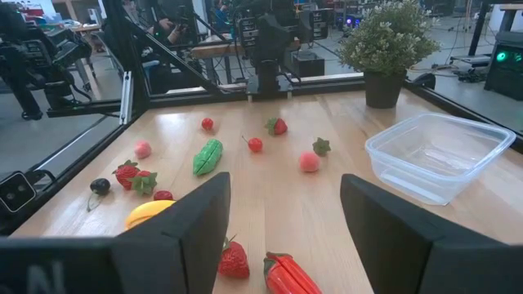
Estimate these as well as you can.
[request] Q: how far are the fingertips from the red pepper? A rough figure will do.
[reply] 14 centimetres
